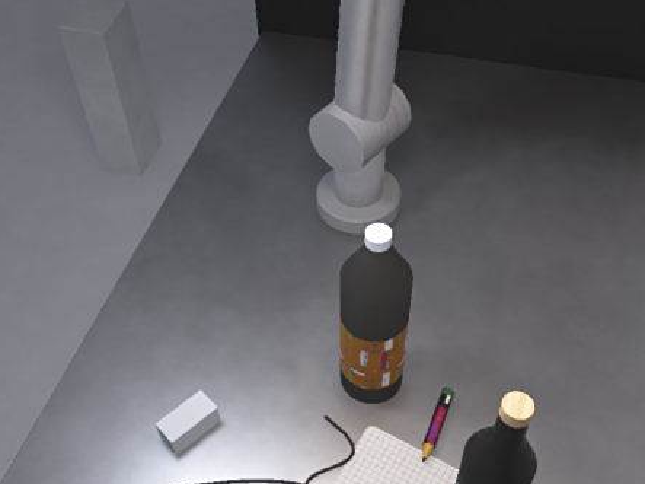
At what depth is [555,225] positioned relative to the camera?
4.346ft

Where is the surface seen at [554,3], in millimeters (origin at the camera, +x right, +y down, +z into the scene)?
(417, -431, 1488)

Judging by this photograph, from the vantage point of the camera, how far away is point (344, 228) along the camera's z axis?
4.302 feet

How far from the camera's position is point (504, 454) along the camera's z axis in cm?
81.1

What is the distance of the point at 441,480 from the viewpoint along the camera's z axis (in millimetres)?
1037

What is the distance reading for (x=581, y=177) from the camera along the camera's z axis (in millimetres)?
1395

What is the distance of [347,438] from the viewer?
1073mm

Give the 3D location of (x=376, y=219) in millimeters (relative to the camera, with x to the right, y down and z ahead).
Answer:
(86, -36, 1299)

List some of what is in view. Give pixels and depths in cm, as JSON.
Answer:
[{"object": "bottle", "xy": [492, 480], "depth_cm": 82.9}, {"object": "marker", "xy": [437, 422], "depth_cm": 107.3}]

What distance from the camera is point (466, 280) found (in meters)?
1.25

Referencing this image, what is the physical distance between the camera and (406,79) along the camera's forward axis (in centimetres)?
158.5
